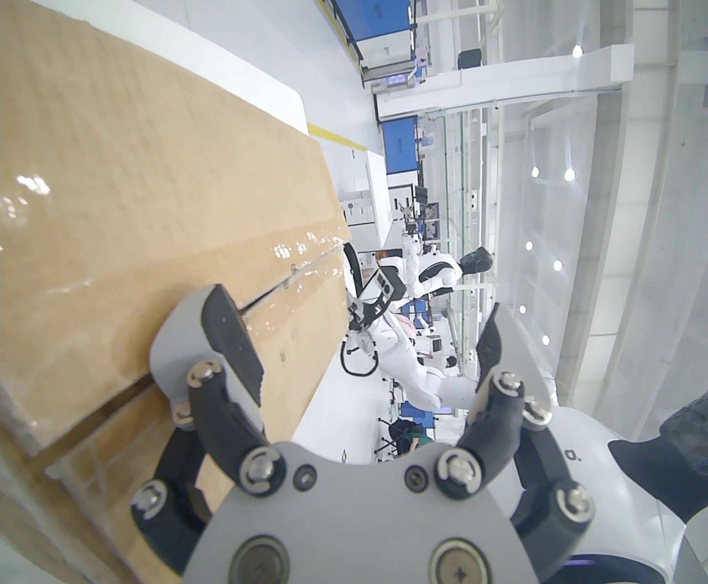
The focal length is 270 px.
### From this vantage point, how far off is point column 640, row 368 (m)? Leave out the unit.
5.55

### Tell me the distance from the viewpoint to point column 484, row 71. (in m) Leave out the unit.
5.66

### How far is point column 440, row 58 from me, looking through this camera (m)? Leave out the unit.
6.22

### Point column 565, row 354 is less than 4 meters from camera, true?
No

### Tell me how far it is between point column 599, row 56 and point column 565, row 354. (in m) Leave out the unit.
7.38

### I want to know how far point column 572, row 195 is from point column 640, row 368. (in m) Leave out the unit.
4.52

### Which is farther away in this picture, point column 572, row 195 or point column 599, row 56?
point column 572, row 195

### Point column 484, row 71 from point column 440, row 58, distance (m)? Leave out the unit.
1.28

